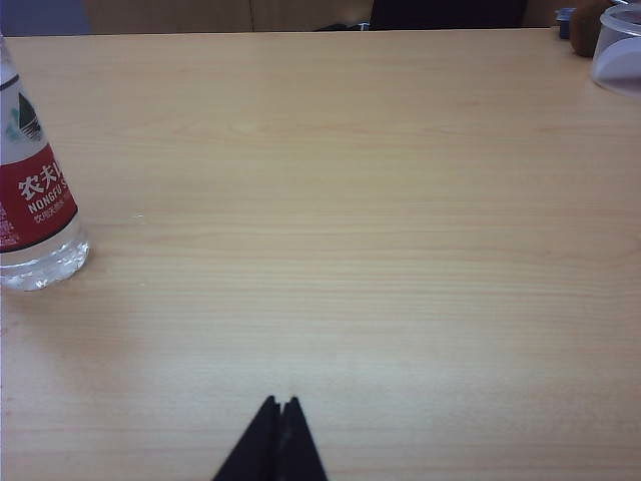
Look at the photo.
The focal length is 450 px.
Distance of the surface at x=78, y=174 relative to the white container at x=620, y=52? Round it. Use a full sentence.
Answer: The real-world distance between the white container at x=620, y=52 and the surface at x=78, y=174 is approximately 62 centimetres.
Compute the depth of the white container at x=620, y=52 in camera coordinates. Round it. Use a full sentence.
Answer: The distance from the camera to the white container at x=620, y=52 comes out to 55 centimetres.
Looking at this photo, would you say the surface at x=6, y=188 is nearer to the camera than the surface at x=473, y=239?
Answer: yes
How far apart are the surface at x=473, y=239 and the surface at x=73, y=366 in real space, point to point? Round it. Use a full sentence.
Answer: distance from the surface at x=473, y=239 to the surface at x=73, y=366 is roughly 27 centimetres
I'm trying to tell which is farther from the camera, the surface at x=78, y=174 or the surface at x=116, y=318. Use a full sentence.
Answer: Between the surface at x=78, y=174 and the surface at x=116, y=318, the one lying at greater depth is the surface at x=78, y=174.
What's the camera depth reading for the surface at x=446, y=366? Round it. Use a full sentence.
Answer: The range from the camera to the surface at x=446, y=366 is 25 centimetres.
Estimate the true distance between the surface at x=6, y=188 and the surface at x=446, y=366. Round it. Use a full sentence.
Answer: The direct distance between the surface at x=6, y=188 and the surface at x=446, y=366 works out to 26 centimetres.
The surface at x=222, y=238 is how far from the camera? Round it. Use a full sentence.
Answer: The z-distance from the camera to the surface at x=222, y=238 is 34 centimetres.
